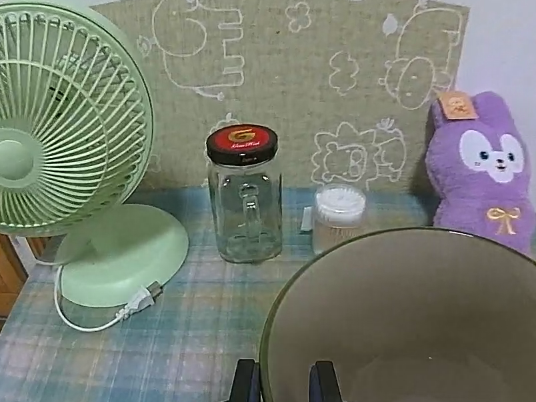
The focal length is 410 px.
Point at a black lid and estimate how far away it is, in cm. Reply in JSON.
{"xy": [243, 145], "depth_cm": 38.4}
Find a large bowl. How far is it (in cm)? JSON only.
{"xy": [411, 319], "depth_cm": 16.2}
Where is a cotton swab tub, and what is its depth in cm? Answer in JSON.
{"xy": [339, 216], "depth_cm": 42.0}
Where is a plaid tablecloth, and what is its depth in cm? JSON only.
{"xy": [145, 366], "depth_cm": 36.4}
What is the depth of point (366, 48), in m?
0.43
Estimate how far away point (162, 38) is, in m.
0.42
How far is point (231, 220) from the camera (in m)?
0.42
